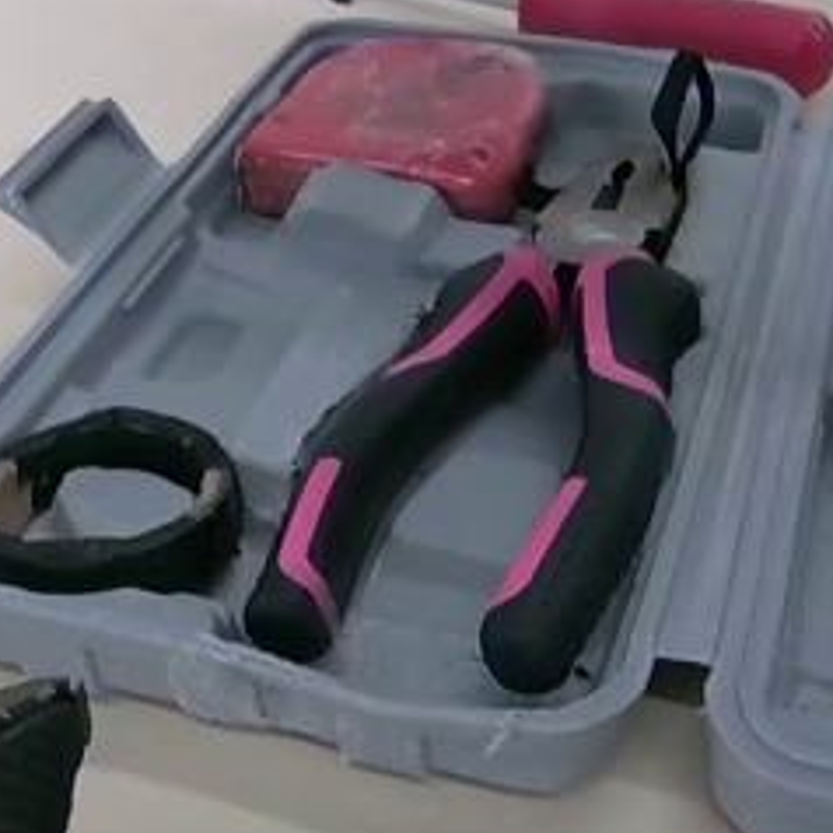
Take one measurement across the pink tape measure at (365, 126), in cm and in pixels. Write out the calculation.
Actual span ≈ 6.0 cm
Edge pixels: (258, 123), (541, 131)
Span in pixels = sqrt((541 - 258)^2 + (131 - 123)^2) = 283 px
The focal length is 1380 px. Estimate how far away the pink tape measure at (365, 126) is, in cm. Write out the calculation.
Distance = focal length * actual span / span in pixels = 1380 * 6.0 / 283 = 29.3 cm
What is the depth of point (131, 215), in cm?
26.4
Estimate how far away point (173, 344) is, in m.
0.257
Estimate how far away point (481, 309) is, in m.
0.242
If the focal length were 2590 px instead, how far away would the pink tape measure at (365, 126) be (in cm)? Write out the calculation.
Distance = focal length * actual span / span in pixels = 2590 * 6.0 / 283 = 54.9 cm
